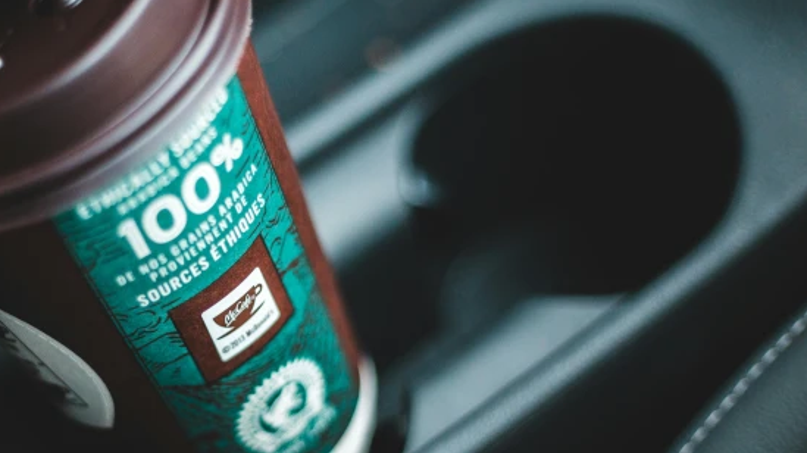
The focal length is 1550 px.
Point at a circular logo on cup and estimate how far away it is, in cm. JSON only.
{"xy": [284, 408], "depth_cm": 37.1}
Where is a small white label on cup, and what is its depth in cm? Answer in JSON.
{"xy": [52, 366], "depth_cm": 35.2}
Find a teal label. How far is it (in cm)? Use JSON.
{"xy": [219, 302], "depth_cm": 33.8}
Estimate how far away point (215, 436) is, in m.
0.37
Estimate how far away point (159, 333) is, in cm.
33.7
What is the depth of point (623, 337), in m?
0.41
